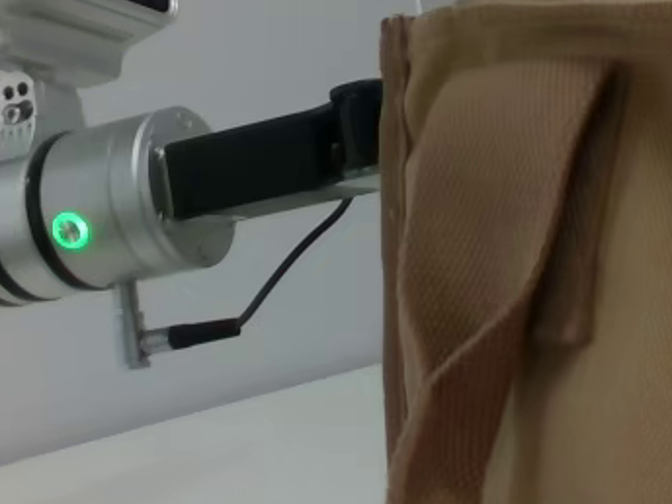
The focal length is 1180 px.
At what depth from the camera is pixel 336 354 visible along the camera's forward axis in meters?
0.958

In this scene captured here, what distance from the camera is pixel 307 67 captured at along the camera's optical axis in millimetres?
927

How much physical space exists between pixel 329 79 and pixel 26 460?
0.362 metres

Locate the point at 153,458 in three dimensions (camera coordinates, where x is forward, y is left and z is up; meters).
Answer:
(0.788, 0.119, -0.134)

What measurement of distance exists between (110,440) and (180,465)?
4.44 inches

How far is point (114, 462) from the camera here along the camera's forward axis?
0.791 m

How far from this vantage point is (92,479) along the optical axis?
75.6cm

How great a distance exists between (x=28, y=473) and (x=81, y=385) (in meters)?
0.101

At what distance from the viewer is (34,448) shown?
880mm

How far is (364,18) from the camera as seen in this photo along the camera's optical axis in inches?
37.10

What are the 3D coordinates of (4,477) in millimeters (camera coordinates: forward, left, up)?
(794, 214, -146)

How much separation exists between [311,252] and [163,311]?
4.94 inches

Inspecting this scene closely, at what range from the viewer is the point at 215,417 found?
0.868 meters

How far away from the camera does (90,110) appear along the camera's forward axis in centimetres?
86.7

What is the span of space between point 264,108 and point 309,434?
0.270 m

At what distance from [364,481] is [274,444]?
0.117m

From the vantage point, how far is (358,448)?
73.4 cm

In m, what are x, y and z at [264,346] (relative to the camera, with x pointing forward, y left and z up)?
(0.934, 0.056, -0.074)
